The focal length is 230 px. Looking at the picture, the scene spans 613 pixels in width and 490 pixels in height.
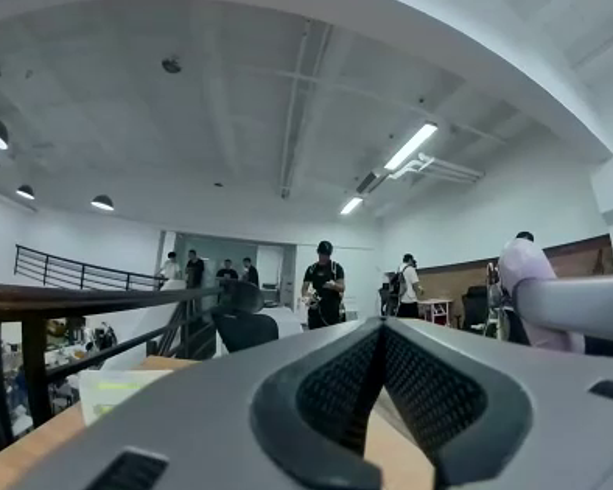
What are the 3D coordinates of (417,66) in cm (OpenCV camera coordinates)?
(105.6, -186.2, 179.9)

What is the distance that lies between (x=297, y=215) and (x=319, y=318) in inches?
120.08

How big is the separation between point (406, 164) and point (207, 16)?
288.7 cm

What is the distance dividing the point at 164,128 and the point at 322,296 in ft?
12.03

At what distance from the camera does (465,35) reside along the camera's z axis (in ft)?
1.92

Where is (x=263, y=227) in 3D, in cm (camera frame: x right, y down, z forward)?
(-93.5, -36.1, 527.4)

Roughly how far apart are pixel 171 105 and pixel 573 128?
4539mm

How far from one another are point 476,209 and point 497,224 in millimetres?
459

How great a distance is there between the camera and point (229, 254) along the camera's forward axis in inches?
214.39

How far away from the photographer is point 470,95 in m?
1.81

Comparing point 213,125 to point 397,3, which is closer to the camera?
point 397,3

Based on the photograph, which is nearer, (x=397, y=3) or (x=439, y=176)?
(x=397, y=3)

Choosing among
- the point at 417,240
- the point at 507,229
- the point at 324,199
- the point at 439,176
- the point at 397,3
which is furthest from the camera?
the point at 324,199

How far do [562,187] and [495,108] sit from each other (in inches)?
49.88

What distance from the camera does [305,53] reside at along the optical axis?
2.00 metres

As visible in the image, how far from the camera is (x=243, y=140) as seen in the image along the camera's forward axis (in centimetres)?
375.6

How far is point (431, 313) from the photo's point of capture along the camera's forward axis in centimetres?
364.8

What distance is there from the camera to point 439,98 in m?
2.13

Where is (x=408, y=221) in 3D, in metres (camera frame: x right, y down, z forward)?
(2.103, -0.456, 4.559)

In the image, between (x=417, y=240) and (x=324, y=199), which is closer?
(x=417, y=240)

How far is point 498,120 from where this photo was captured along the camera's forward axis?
2.00 metres

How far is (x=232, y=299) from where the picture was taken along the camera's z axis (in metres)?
1.38

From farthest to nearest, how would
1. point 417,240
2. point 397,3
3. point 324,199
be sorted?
point 324,199
point 417,240
point 397,3
